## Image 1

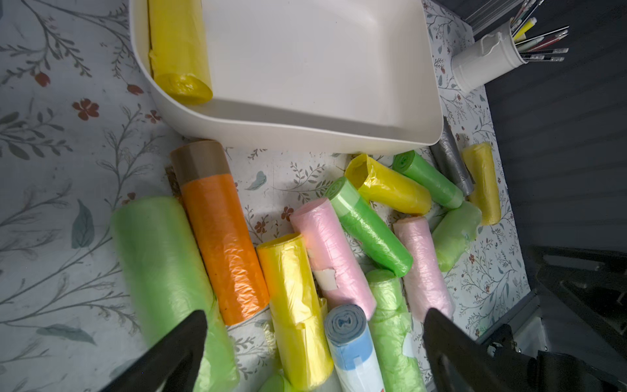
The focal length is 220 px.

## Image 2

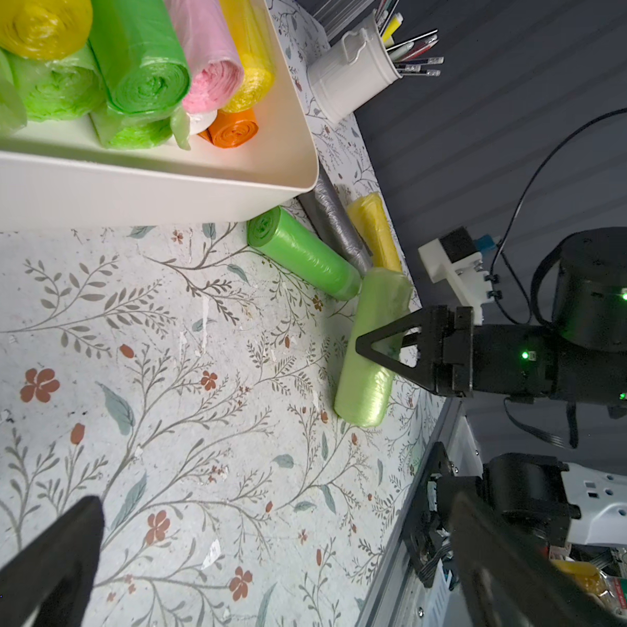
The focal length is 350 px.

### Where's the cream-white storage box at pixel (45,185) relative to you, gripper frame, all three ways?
3.5 inches left, 2.7 inches up and 3.2 inches forward to get there.

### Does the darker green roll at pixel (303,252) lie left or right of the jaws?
right

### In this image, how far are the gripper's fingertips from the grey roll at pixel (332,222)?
13.9 inches.

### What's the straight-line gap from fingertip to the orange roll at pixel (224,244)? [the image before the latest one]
About 4.6 inches straight-line.

